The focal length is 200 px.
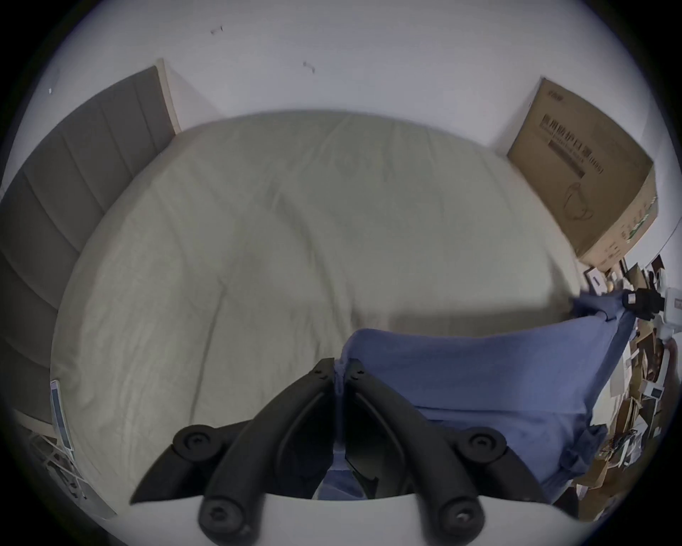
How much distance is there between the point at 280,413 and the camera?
0.057 metres

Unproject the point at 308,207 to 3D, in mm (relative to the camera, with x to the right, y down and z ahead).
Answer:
(-50, -101, 292)

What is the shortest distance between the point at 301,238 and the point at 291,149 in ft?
0.873

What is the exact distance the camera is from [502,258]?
0.282 m

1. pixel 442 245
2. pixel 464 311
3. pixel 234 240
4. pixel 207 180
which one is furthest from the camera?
pixel 207 180

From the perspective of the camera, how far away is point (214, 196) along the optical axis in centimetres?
29.7

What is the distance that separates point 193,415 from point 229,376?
7.0 centimetres

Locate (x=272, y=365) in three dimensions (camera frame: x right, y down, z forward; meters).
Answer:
(-0.069, 0.093, 0.182)

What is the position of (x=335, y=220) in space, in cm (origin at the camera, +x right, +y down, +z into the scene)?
(-0.8, -7.6, 28.2)

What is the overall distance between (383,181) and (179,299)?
0.377 m

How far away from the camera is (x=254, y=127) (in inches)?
18.51

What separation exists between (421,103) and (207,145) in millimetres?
748

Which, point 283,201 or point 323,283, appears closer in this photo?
point 323,283

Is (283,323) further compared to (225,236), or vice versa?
(225,236)

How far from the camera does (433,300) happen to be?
0.762 ft

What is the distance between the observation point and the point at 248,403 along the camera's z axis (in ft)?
0.526

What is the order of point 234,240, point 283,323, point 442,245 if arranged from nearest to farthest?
point 283,323, point 234,240, point 442,245

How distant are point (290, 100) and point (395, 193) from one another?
614 mm

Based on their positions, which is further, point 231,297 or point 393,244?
point 393,244

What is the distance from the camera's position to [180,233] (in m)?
0.253

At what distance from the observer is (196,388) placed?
0.157 m

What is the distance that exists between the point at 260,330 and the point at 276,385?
0.060 m

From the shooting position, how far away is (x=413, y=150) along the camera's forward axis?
1.438 feet
